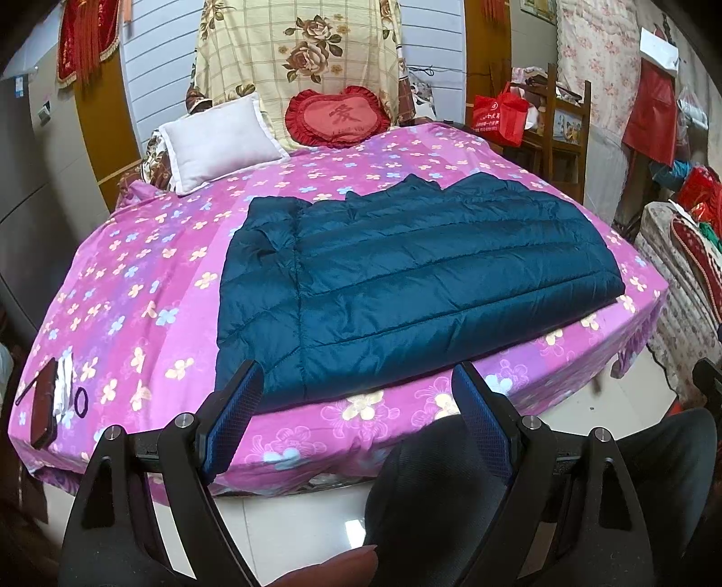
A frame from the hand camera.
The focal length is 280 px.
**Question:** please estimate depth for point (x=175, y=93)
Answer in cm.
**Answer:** 83.9 cm

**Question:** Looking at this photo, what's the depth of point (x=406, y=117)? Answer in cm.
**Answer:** 107.6 cm

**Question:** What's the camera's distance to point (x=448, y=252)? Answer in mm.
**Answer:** 265 mm

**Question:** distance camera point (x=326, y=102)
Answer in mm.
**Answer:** 1017 mm

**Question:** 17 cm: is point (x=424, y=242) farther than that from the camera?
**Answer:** yes

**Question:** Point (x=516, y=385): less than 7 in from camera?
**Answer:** no

